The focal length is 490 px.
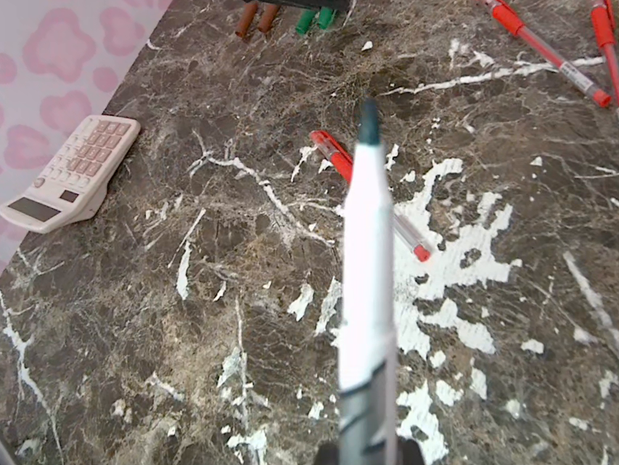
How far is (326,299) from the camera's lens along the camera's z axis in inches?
13.68

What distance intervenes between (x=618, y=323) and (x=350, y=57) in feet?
0.943

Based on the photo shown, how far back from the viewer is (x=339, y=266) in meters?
0.351

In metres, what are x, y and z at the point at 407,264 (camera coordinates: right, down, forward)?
(0.065, 0.018, 0.320)

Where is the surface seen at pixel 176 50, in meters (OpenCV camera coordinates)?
(-0.161, -0.211, 0.596)

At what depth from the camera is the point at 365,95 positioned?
1.293ft

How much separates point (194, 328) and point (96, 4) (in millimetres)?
495

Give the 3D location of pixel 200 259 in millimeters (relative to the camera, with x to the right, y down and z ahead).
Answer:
(-90, 18, 436)

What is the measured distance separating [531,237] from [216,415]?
0.786 ft

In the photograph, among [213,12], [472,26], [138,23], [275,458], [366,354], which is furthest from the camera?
[138,23]

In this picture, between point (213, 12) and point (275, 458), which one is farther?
point (213, 12)

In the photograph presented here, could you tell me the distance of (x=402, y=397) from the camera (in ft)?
0.967

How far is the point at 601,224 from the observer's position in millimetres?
259

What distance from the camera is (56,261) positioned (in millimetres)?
562

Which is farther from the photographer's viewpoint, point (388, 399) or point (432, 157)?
point (432, 157)

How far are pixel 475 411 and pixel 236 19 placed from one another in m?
0.457

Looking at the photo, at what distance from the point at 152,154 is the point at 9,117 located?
0.807 feet

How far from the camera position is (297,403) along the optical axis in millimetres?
335

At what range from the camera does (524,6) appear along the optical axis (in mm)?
334

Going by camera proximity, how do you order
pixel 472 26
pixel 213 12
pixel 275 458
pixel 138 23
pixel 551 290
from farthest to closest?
pixel 138 23 > pixel 213 12 > pixel 472 26 > pixel 275 458 > pixel 551 290

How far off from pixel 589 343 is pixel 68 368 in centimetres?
42.8

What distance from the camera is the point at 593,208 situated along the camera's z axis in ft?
0.864
